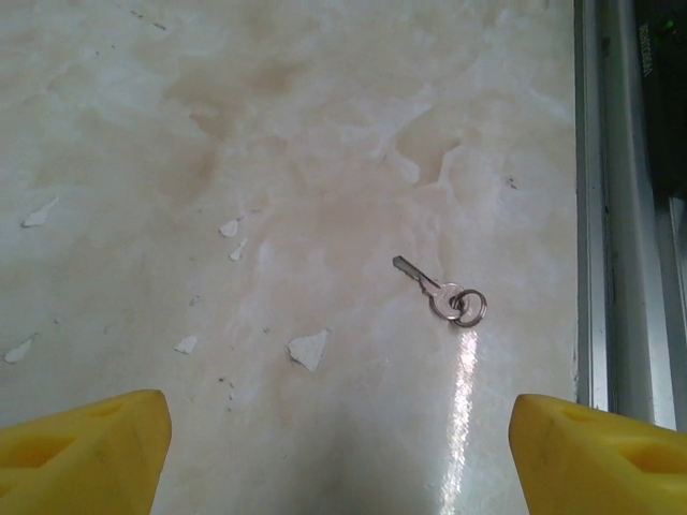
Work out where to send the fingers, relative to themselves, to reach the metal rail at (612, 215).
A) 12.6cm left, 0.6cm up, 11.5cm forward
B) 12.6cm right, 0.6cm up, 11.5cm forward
B
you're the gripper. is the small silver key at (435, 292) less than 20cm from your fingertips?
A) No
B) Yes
B
